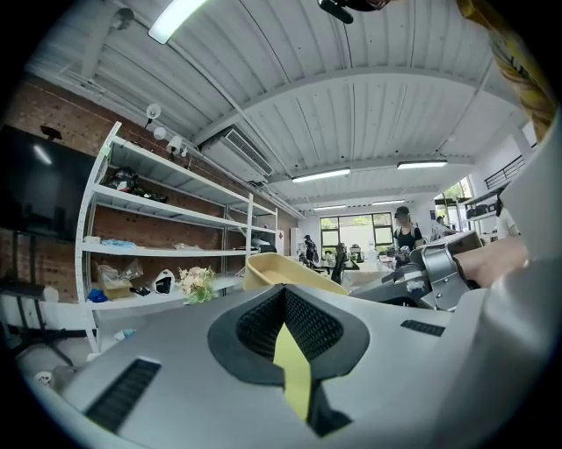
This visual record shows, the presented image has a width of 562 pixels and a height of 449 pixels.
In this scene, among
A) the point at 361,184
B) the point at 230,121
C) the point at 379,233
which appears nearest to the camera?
the point at 230,121

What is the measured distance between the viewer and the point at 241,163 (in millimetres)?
2419

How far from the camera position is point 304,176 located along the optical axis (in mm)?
2819

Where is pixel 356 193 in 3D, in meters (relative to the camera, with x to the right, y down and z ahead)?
(2.849, -1.128, 4.594)

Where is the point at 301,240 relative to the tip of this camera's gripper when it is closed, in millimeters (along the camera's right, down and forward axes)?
(996, 853, 6553)

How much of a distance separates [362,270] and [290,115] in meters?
2.476

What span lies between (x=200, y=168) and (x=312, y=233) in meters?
5.671

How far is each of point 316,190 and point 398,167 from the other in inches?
109.52

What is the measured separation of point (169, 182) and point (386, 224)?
760.4 centimetres

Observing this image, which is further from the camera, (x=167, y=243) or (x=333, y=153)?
(x=333, y=153)

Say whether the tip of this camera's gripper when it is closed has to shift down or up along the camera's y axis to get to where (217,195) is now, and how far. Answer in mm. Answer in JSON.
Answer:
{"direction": "up", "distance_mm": 503}

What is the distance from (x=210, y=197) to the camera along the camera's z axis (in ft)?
7.016

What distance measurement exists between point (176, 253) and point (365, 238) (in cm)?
676.7

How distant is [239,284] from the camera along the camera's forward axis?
2.727 meters

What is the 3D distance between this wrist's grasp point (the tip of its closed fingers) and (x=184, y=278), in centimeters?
59.6

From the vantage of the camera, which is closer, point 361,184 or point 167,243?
point 167,243

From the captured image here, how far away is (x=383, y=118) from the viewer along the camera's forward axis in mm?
1525

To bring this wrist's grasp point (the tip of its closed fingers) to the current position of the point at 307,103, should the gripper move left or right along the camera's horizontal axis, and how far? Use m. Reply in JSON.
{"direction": "right", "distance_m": 0.362}

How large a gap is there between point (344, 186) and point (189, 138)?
449.7cm

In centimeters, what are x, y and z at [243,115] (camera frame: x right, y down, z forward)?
(-50.1, -141.8, 142.7)

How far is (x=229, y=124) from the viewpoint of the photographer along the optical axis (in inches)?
63.60

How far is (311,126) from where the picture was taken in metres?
1.928

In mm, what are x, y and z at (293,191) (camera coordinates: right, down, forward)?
(438, -1163, 4817)

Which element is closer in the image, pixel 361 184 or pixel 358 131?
pixel 358 131

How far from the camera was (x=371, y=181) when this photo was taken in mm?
3683

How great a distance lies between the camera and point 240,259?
289.6 cm

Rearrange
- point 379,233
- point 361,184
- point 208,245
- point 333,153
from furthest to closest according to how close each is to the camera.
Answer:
1. point 379,233
2. point 361,184
3. point 333,153
4. point 208,245
